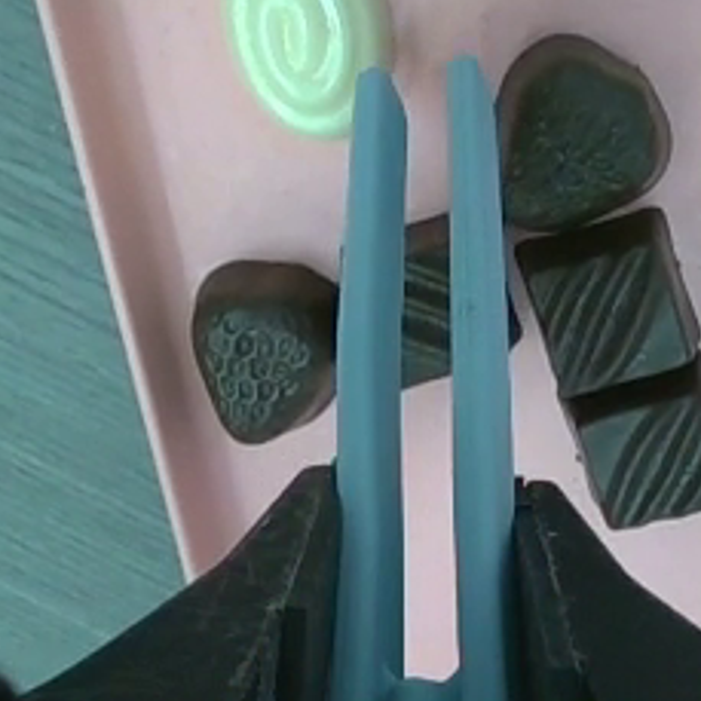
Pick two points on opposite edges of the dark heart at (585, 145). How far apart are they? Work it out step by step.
True size ≈ 2.9 cm
Edge pixels: (579, 39), (590, 222)
Size in the image = √((590 − 579)² + (222 − 39)²) = 183 px
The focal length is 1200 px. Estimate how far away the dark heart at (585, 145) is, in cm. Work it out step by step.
Distance from the camera = focal length × true size ÷ size in the image = 1200 × 2.9 ÷ 183 = 19.0 cm
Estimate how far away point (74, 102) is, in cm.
19.4
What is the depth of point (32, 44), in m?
0.21
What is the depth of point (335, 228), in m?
0.21
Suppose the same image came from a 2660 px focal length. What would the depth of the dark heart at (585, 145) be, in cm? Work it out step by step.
Distance from the camera = focal length × true size ÷ size in the image = 2660 × 2.9 ÷ 183 = 42.2 cm
